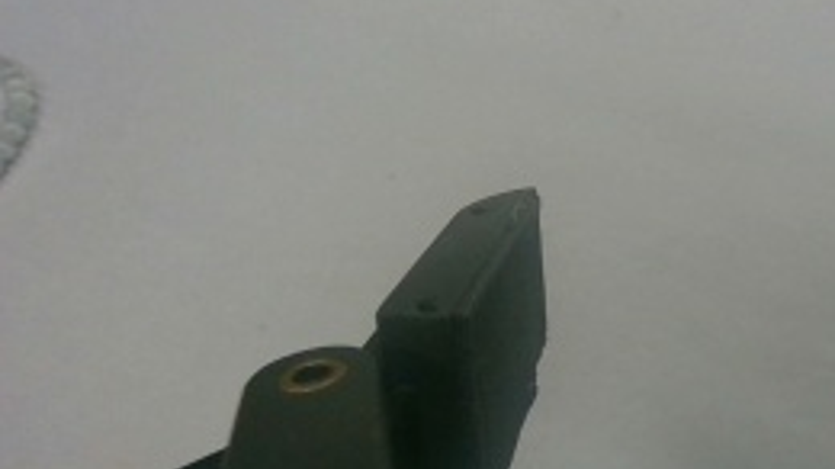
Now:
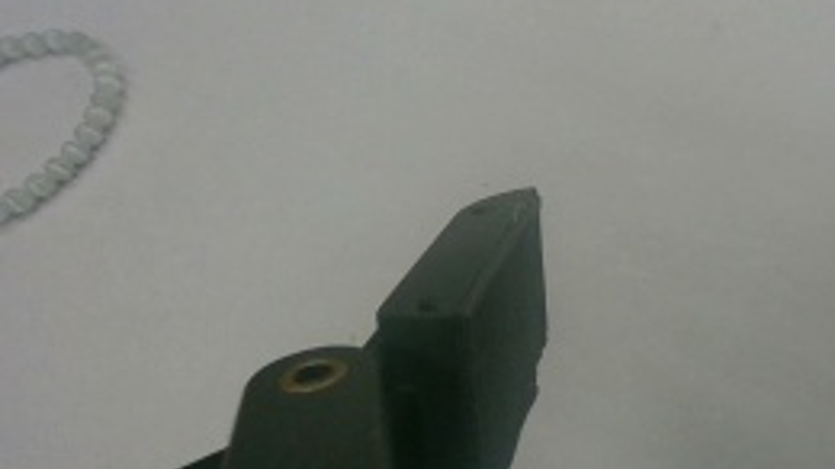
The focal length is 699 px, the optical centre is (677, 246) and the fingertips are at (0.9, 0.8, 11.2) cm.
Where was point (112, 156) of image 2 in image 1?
[26, 169]
